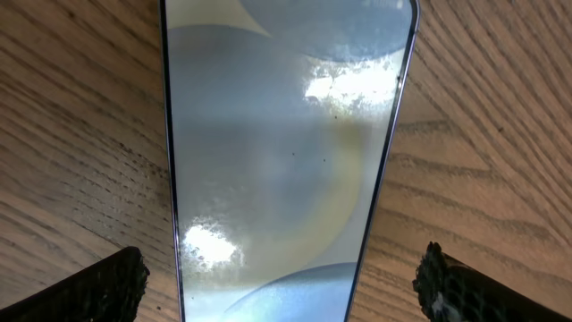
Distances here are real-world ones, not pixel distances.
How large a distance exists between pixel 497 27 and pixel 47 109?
0.157 meters

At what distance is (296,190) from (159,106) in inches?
2.20

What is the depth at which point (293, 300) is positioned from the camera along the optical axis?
0.408ft

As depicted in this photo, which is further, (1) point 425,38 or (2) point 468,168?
(2) point 468,168

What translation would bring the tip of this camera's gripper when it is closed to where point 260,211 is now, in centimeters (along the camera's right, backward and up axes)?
(-0.9, -1.1, 1.6)

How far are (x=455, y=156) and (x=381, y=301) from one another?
8.1 centimetres

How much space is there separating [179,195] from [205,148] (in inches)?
0.83

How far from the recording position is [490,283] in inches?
2.69

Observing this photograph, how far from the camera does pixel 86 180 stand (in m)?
0.107

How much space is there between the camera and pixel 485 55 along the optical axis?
0.104 metres

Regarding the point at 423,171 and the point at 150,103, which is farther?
the point at 423,171

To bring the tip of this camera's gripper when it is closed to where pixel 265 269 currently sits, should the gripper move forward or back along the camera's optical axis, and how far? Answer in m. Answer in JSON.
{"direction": "forward", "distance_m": 0.021}

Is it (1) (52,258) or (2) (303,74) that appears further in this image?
(1) (52,258)

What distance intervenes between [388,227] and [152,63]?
11.4 cm

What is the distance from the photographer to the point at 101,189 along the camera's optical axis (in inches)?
4.30

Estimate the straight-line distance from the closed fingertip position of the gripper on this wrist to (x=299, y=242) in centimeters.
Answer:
1.9

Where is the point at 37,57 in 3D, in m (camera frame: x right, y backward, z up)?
(-0.078, -0.091, 0.033)

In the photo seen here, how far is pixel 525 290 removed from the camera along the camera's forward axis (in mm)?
153

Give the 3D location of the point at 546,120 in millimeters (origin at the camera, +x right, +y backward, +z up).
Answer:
(105, -116, 17)

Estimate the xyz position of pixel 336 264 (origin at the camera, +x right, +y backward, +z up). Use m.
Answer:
(0.020, -0.118, -0.042)

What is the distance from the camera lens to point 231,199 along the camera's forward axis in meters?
0.104

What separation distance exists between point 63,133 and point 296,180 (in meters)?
0.083

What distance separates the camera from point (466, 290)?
7.3 centimetres

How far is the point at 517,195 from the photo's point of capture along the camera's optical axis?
129 millimetres

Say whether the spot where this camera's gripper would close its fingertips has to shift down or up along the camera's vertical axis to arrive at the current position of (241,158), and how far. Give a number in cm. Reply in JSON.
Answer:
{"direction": "up", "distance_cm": 3.5}
